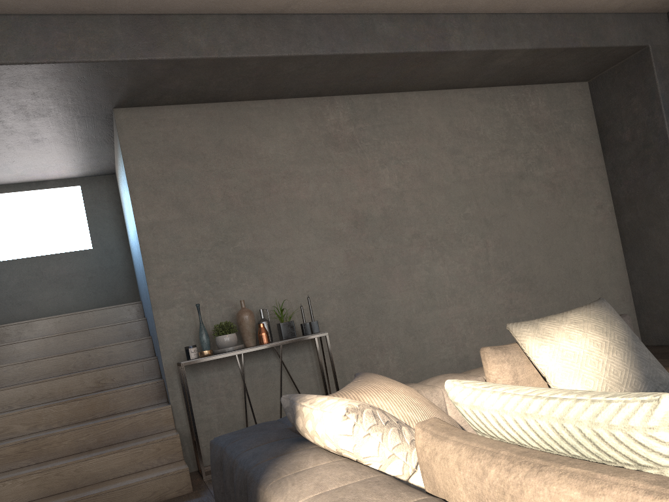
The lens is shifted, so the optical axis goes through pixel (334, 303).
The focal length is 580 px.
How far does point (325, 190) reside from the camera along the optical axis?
4.81m

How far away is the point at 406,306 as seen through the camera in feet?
16.3

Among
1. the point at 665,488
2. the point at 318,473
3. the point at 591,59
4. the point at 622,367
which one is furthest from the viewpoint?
the point at 591,59

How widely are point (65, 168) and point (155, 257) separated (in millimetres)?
1851

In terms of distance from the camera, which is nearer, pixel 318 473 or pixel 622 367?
pixel 318 473

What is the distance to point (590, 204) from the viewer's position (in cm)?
578

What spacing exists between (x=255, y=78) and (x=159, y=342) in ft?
6.80

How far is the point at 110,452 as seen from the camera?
3.80 meters

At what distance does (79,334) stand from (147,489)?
203cm

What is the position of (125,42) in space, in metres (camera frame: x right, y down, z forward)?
(-1.31, -1.64, 3.62)

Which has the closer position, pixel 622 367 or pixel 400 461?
pixel 400 461

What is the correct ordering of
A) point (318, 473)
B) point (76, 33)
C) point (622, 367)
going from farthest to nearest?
1. point (76, 33)
2. point (622, 367)
3. point (318, 473)

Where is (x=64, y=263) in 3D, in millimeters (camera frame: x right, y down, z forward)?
(-2629, -391, 5614)

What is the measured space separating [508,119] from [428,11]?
154 centimetres

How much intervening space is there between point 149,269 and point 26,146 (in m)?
1.57

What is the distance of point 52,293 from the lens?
5555 mm

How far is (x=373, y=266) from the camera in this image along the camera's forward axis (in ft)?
16.1

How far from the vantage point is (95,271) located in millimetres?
5703

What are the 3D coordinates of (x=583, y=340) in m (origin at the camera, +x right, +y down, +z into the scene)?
(0.99, 0.14, 2.29)

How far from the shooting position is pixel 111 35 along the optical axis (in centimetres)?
360

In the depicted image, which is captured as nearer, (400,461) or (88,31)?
(400,461)

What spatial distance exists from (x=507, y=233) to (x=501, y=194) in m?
0.37

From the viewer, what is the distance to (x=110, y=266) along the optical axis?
575 cm
